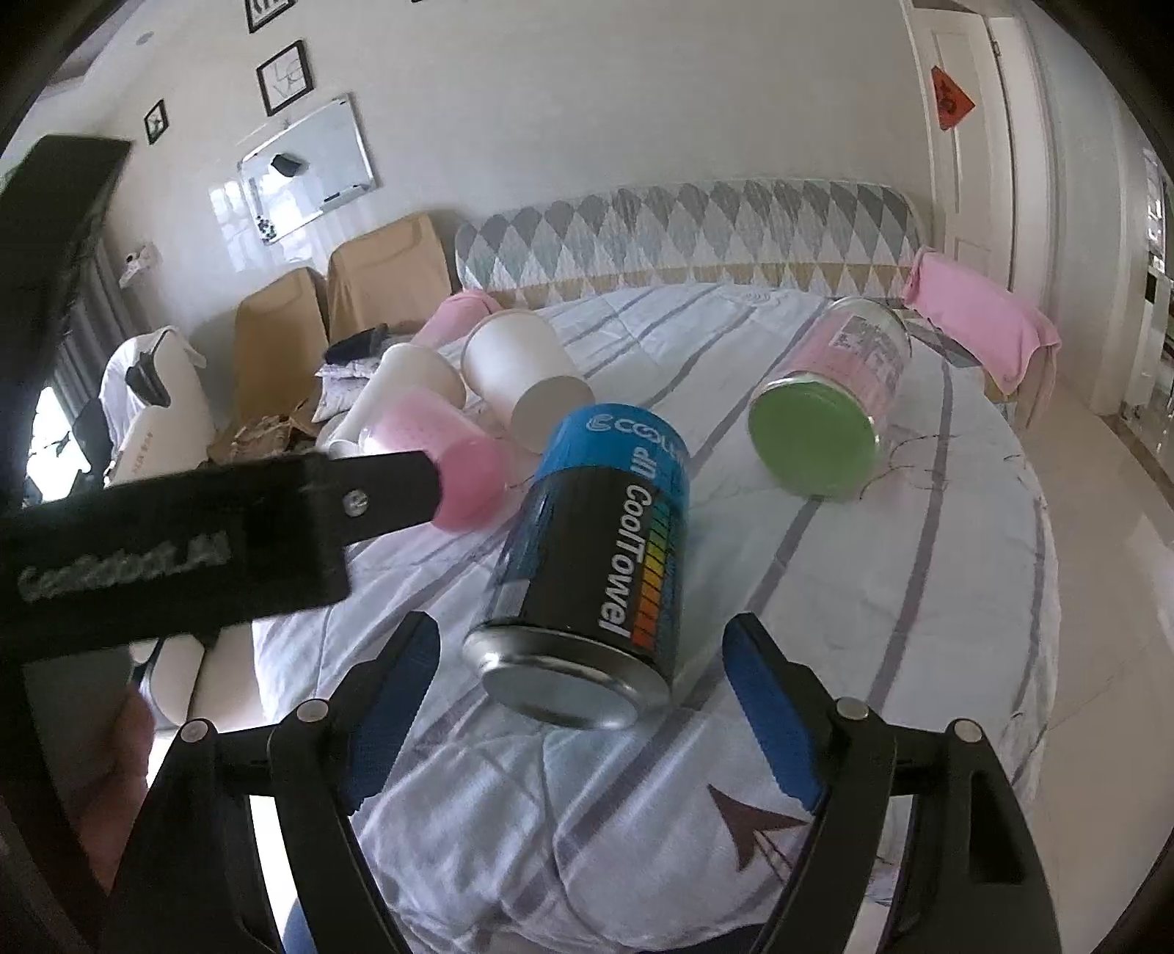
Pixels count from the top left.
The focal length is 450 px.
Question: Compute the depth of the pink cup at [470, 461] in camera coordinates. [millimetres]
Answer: 209

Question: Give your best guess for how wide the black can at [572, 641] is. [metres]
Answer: 0.057

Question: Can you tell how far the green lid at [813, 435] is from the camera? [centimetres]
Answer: 17.6

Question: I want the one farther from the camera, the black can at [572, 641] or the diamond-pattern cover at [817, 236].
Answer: diamond-pattern cover

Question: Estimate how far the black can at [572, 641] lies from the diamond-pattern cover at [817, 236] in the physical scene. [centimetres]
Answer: 146.0

